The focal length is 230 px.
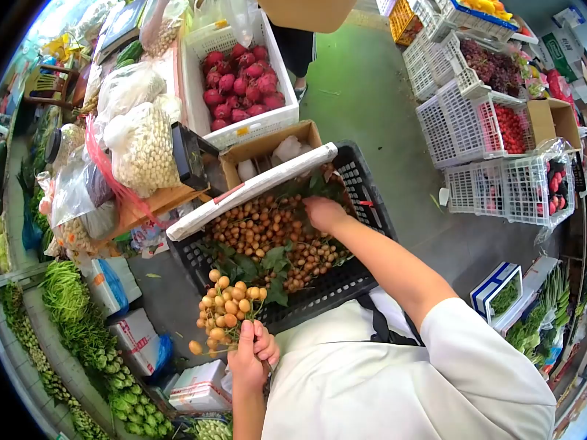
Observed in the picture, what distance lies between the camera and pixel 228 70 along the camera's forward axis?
854 millimetres

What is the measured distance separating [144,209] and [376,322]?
0.660 meters

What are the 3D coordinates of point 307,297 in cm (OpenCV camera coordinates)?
(3.6, 20.8, 57.9)

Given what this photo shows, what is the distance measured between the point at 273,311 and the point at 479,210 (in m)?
1.313

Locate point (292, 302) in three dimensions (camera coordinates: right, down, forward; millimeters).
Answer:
(-5, 228, 599)

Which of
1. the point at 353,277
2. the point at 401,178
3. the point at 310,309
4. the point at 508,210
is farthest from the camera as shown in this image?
the point at 401,178

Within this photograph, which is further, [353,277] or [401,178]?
[401,178]

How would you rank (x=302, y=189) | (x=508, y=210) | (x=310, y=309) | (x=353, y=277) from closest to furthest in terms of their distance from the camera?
(x=310, y=309), (x=353, y=277), (x=302, y=189), (x=508, y=210)

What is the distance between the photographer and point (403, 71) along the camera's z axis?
132.2 centimetres

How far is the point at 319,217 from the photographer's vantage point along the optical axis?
0.557 metres

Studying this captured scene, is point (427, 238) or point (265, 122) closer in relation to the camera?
point (265, 122)

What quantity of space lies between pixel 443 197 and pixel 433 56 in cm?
101.1

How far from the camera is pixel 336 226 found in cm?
52.8

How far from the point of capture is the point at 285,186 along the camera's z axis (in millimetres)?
674

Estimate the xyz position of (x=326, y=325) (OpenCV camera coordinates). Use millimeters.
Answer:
(60, 204, 398)

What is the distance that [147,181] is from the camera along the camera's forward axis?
0.438 meters

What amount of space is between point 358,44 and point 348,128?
2.581 feet

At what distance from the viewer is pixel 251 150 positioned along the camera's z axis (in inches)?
31.79

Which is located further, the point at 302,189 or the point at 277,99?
the point at 277,99

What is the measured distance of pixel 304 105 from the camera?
1.331m

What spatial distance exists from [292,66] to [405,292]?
1.128 m

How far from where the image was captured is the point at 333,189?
0.698 metres

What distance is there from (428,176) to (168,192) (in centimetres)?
155.5
